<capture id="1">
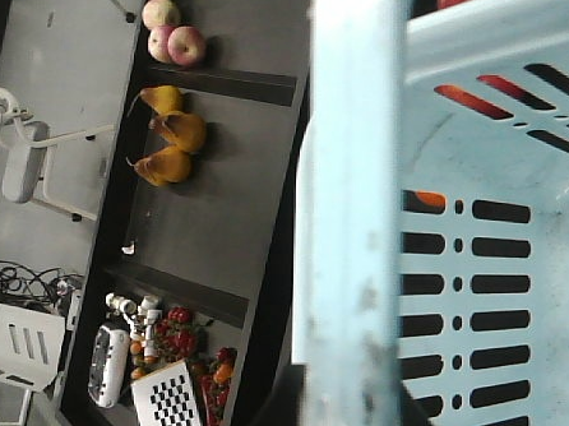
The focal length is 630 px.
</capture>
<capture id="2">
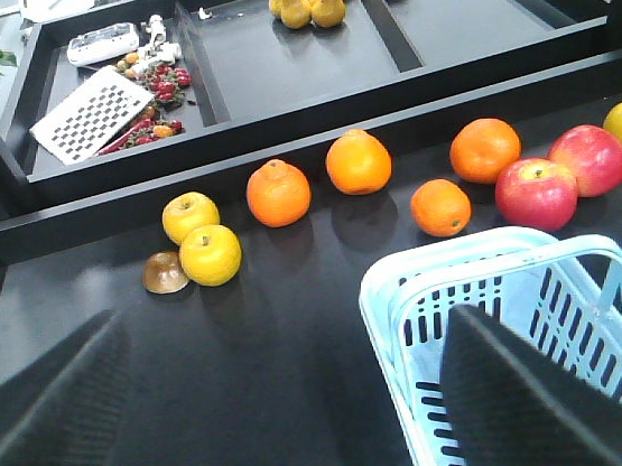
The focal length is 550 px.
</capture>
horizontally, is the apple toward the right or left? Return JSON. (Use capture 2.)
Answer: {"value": "right"}
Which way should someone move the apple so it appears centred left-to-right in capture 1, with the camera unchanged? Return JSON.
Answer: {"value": "right"}
